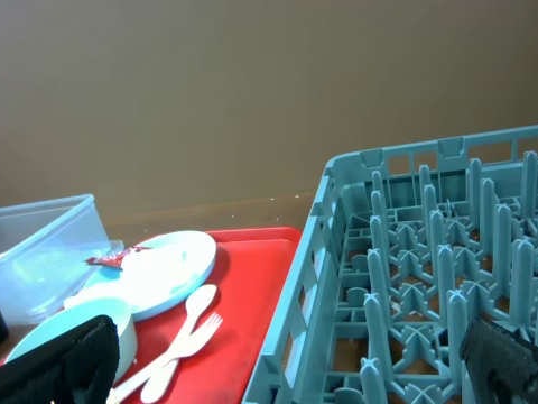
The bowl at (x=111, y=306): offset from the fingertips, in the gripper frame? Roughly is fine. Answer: left by 0.20m, down by 0.20m, forward by 0.24m
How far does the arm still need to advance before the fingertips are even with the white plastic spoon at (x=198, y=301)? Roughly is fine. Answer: 0.26m
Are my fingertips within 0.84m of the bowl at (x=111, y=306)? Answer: yes
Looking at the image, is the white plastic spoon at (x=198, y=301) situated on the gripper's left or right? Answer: left
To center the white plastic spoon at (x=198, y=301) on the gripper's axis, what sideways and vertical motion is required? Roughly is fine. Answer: left by 0.11m, down by 0.21m
